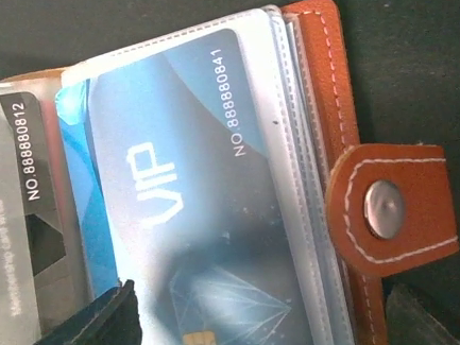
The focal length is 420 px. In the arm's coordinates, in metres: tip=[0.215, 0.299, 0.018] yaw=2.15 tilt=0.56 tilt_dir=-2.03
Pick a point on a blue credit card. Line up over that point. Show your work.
Blue credit card: at (202, 226)
Going straight down, the gripper lands at: (262, 308)
Offset right in the image ≈ -0.014 m
Offset up in the image ≈ 0.019 m
Image right, in the arm's axes = (cos(yaw), sin(yaw)) = (cos(2.15), sin(2.15)) = (-0.547, 0.837)
Image up, in the arm's axes = (-sin(yaw), cos(yaw)) = (-0.837, -0.547)
Move = offset right × image right + offset up × image up = -0.014 × (-0.547, 0.837) + 0.019 × (-0.837, -0.547) = (-0.008, -0.022) m
Target = tip + move = (0.215, 0.299) + (-0.008, -0.022) = (0.207, 0.277) m
Length of the move = √((-0.008)² + (-0.022)²) = 0.023 m
Lined up to begin with (within 0.02 m)? 0.023 ≥ 0.02, so no
